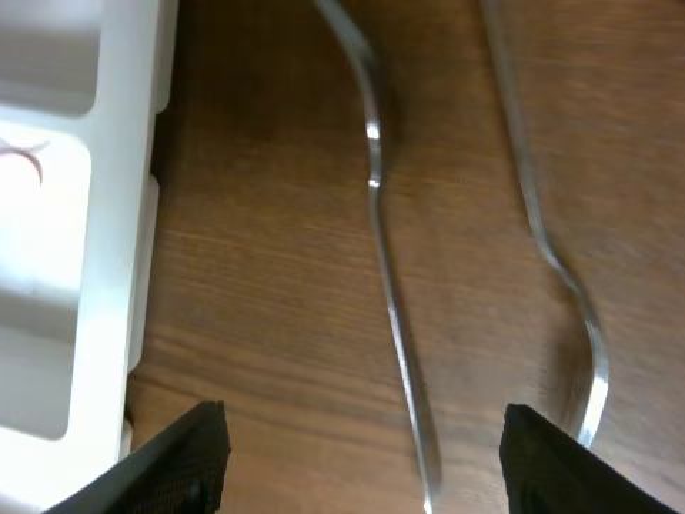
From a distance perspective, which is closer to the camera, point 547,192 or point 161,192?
point 547,192

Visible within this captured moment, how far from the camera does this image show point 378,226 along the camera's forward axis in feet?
0.565

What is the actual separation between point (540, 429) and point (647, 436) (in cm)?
11.6

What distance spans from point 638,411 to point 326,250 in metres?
0.127

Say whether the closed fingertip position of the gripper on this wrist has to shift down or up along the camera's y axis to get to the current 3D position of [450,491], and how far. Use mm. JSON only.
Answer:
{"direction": "down", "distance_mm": 56}

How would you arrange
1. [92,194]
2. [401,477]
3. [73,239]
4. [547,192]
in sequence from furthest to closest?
1. [73,239]
2. [401,477]
3. [547,192]
4. [92,194]

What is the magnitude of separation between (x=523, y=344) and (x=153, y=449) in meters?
0.133

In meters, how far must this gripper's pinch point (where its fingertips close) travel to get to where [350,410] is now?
0.091

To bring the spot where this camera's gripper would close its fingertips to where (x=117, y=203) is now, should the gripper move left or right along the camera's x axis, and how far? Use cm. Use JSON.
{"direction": "left", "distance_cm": 6.8}

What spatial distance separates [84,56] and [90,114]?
0.071 metres

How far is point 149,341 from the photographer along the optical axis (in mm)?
198

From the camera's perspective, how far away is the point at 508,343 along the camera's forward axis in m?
0.166

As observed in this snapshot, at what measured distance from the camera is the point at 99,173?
0.447 feet

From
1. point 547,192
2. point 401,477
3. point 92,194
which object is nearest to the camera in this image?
point 92,194

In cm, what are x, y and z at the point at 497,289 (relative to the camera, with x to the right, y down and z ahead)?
(5.6, 1.2, 16.5)

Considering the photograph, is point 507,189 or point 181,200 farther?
point 181,200

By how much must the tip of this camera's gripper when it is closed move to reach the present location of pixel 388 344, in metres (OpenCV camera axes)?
(0.014, -0.001, 0.081)

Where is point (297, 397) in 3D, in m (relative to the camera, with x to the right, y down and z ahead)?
(-0.018, 0.056, 0.187)

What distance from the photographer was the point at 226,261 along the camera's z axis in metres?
0.187

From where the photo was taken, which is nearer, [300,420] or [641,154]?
[641,154]

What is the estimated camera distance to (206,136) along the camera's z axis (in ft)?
0.600

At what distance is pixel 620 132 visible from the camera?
0.497 ft

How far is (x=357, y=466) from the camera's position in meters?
0.184

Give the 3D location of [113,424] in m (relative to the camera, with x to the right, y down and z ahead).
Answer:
(-0.071, 0.052, 0.145)

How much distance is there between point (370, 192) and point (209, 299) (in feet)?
0.259

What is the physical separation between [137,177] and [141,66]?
0.100 ft

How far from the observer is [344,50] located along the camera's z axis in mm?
168
